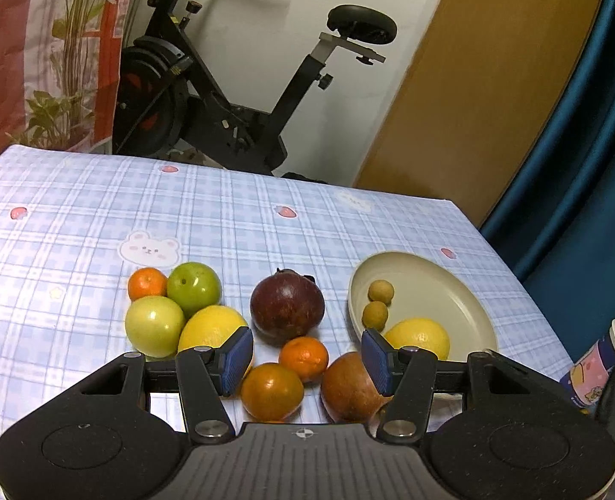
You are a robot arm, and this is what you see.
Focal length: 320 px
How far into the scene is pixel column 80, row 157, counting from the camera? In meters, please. Approximately 0.371 m.
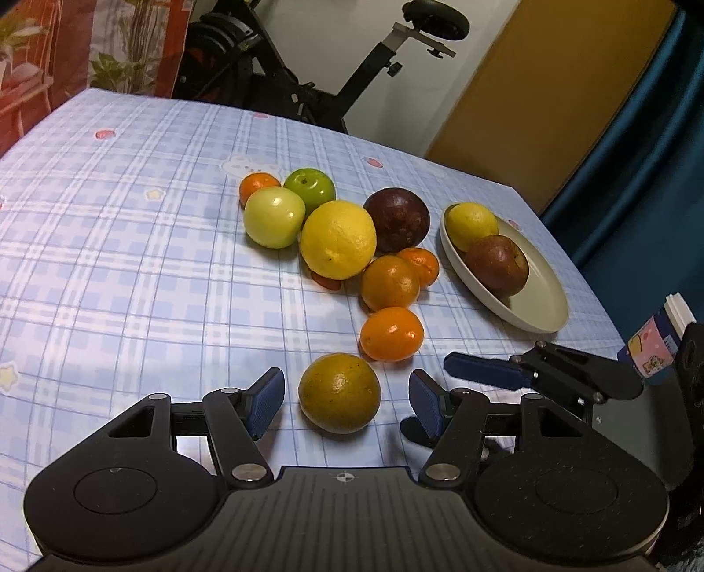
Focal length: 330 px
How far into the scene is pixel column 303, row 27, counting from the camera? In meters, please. Approximately 0.974 m.
